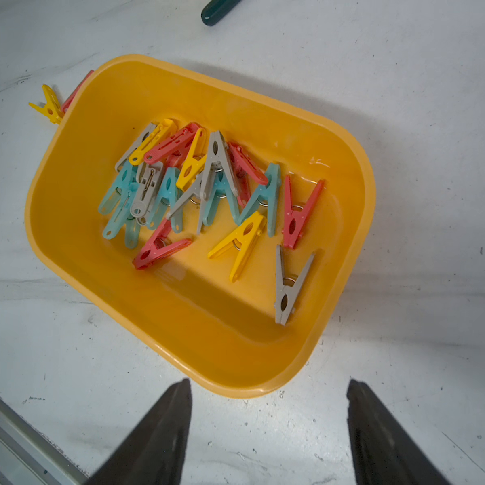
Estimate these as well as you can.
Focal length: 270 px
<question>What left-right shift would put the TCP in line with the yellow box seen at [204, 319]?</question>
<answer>Something like 5.6 cm to the left.</answer>
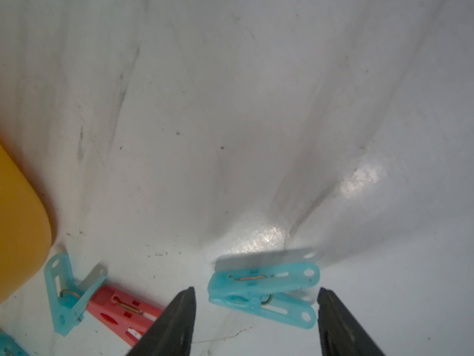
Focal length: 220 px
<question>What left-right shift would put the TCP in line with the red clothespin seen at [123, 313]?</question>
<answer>Something like 7.9 cm to the left.</answer>
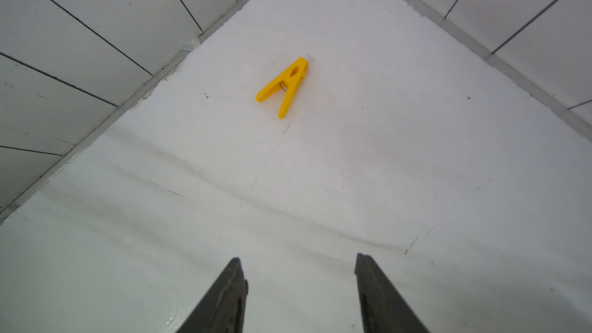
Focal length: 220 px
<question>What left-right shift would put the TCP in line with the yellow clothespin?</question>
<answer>Something like 0.3 cm to the left.</answer>
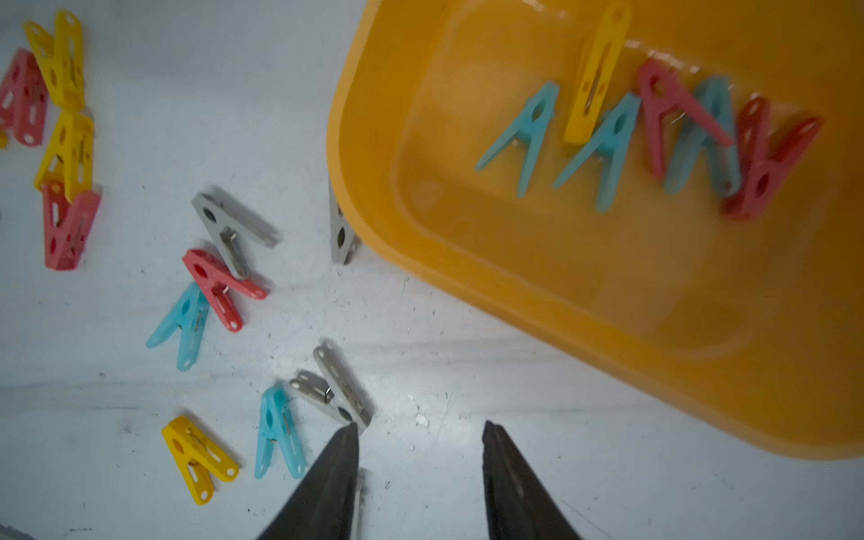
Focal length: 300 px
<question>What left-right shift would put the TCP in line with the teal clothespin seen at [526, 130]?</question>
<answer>Something like 5.6 cm to the right.</answer>
